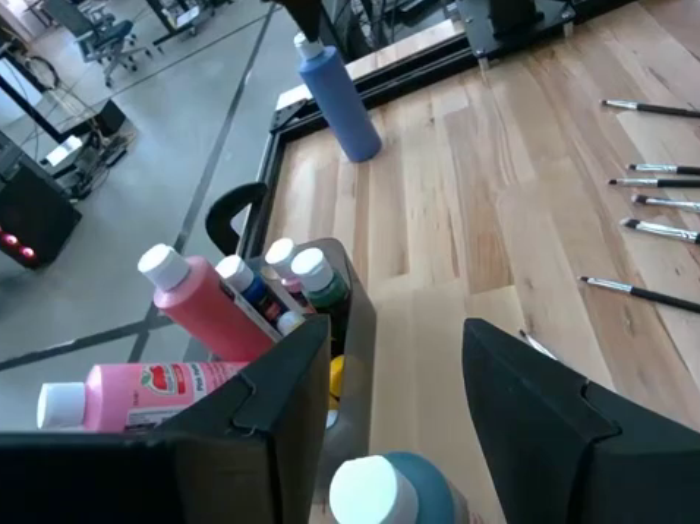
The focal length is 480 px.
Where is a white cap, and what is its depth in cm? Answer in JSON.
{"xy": [374, 496], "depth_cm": 16.5}
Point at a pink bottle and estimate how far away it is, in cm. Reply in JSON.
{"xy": [195, 297], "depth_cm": 34.1}
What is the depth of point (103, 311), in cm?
236.9
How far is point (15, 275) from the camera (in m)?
3.152
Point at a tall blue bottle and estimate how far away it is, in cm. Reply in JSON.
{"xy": [325, 76], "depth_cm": 53.4}
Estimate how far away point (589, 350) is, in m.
0.330
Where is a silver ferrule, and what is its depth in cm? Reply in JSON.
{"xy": [669, 231], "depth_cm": 35.6}
